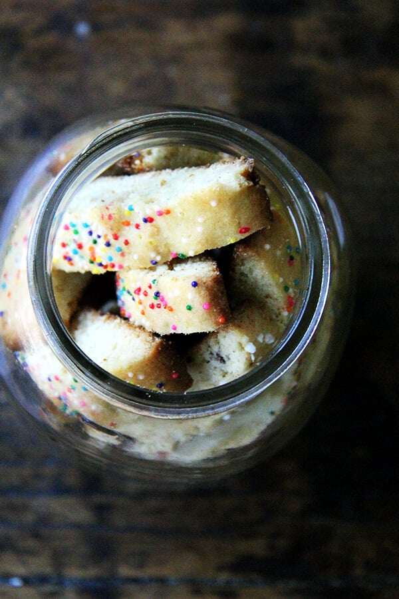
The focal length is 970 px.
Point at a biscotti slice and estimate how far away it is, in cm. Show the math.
Position in the image: (159, 216)
Opposite edges: (55, 240), (265, 192)
Span in pixels = sqrt((265 - 55)**2 + (240 - 192)**2) = 215 px
Physical span ~ 7.1 cm
Depth = focal length * physical span / span in pixels = 970 * 7.1 / 215 = 32.0 cm
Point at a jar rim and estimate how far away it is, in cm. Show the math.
Position in the image: (96, 164)
Opposite edges: (179, 108), (179, 417)
Span in pixels = 417 - 108 = 309 px
Physical span ~ 9.9 cm
Depth = focal length * physical span / span in pixels = 970 * 9.9 / 309 = 31.1 cm
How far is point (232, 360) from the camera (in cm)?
31.7
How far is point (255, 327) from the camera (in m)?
0.316
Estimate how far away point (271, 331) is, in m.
0.322
